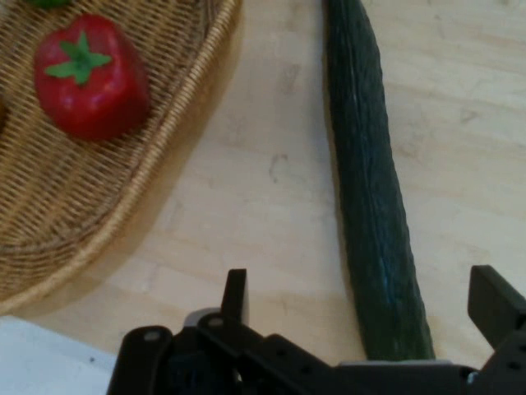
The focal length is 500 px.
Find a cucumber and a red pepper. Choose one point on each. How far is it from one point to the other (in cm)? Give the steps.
Cucumber: pixel (395, 333), depth ≈ 29.0 cm
Red pepper: pixel (92, 88), depth ≈ 31.8 cm
Difference in the image plane ≈ 23.7 cm
Depth difference = 31.8 − 29.0 = 2.8 cm
Straight-line distance = √(difference in the image plane² + depth difference²) = √(23.7² + 2.8²) = 23.9 cm
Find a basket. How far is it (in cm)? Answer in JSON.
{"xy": [70, 191], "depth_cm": 37.3}
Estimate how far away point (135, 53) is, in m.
0.352
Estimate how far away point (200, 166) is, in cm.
37.2
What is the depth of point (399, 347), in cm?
28.9
